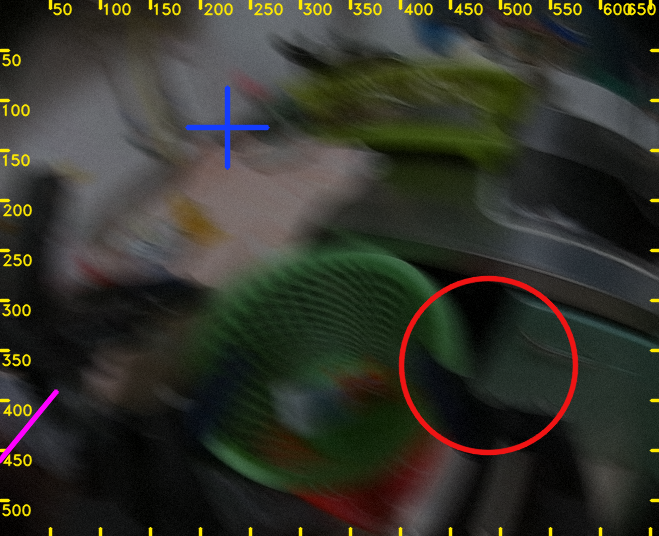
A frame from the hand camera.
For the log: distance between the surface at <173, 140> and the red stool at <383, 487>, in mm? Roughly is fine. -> 989 mm
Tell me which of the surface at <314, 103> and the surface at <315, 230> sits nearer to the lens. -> the surface at <315, 230>
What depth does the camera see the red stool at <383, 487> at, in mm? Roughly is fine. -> 293 mm
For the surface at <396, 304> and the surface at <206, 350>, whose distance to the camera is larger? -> the surface at <396, 304>
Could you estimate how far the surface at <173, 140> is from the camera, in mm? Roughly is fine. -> 584 mm
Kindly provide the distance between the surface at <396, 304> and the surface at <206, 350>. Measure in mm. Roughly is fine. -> 232 mm
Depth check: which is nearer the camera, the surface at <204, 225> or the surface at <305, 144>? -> the surface at <204, 225>
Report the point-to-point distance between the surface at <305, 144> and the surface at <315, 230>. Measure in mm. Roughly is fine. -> 312 mm
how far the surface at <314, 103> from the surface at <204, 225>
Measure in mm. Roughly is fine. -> 316 mm
